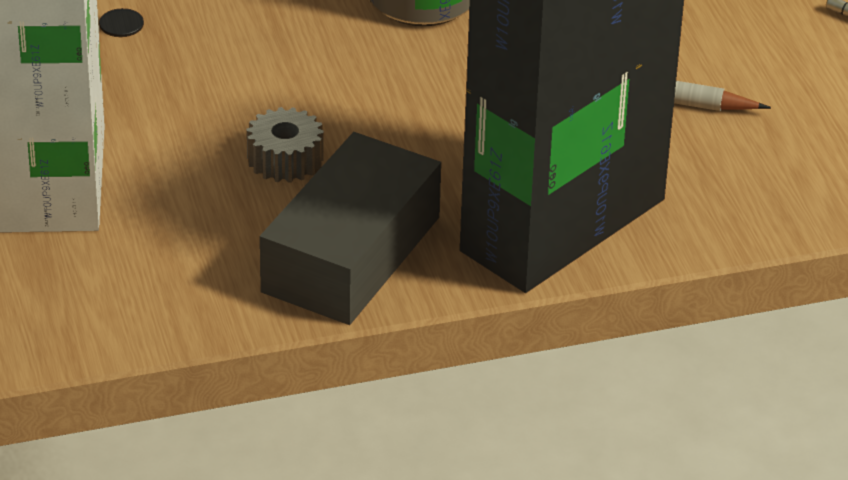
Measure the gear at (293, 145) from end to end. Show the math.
Real size ≈ 3.4 cm
Endpoints: (247, 145), (323, 145)
Apparent size = 323 - 247 = 76 px
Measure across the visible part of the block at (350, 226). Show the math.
Real size ≈ 5.3 cm
Endpoints: (303, 187), (398, 266)
Apparent size = √((398 - 303)² + (266 - 187)²) = 124 px
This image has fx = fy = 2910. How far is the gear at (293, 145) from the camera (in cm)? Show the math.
Depth = focal length · real size / apparent size = 2910 · 3.4 / 76 = 130.2 cm
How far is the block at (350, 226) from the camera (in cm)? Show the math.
Depth = focal length · real size / apparent size = 2910 · 5.3 / 124 = 124.4 cm
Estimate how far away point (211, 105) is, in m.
1.33
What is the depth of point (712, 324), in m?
2.52
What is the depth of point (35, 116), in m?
1.22
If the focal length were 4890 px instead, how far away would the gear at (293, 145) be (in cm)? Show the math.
Depth = focal length · real size / apparent size = 4890 · 3.4 / 76 = 218.8 cm
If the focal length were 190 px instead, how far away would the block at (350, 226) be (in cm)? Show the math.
Depth = focal length · real size / apparent size = 190 · 5.3 / 124 = 8.1 cm
